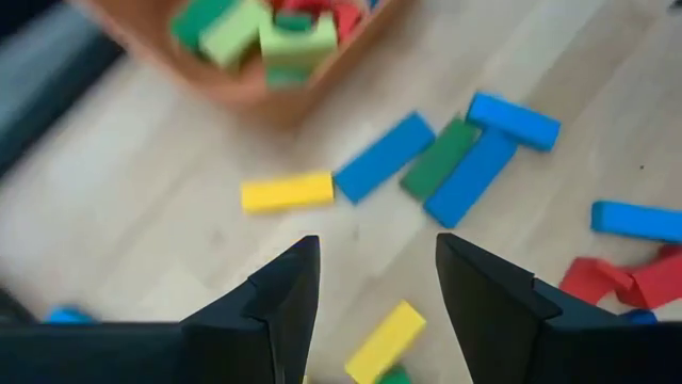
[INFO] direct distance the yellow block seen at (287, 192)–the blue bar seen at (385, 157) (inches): 3.4
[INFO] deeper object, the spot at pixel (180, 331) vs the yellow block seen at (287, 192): yellow block seen at (287, 192)
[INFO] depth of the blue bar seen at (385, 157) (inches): 11.4
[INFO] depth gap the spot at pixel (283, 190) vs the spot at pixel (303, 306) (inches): 8.0
